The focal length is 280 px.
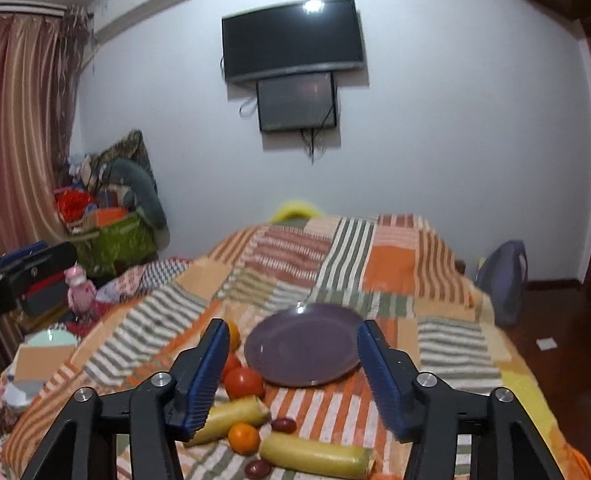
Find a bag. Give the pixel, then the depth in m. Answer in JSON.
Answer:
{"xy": [504, 275], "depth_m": 1.121}

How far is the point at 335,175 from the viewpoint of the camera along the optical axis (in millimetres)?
1411

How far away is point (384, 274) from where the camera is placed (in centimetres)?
58.5

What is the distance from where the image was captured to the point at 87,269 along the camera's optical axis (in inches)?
53.40

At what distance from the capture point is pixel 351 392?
0.30 m

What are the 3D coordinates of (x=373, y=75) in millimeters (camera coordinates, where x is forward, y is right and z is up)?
(1190, 392, 839)

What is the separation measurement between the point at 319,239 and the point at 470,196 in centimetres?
107.5

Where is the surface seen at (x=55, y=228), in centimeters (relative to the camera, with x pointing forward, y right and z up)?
(125.5, -149.7, 10.6)

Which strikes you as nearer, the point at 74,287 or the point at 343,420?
the point at 343,420

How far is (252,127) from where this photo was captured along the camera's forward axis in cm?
140.3

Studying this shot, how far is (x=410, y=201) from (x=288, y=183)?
0.66 m

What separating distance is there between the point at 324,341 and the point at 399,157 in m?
1.18

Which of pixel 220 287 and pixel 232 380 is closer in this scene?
pixel 232 380

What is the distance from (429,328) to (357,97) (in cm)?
121.9

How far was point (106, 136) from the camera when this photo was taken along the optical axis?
1.56m

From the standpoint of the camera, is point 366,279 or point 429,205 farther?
point 429,205

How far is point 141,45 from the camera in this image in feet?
4.27

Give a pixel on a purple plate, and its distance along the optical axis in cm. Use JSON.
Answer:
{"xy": [304, 349], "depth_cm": 39.9}

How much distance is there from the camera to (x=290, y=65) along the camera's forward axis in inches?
46.74
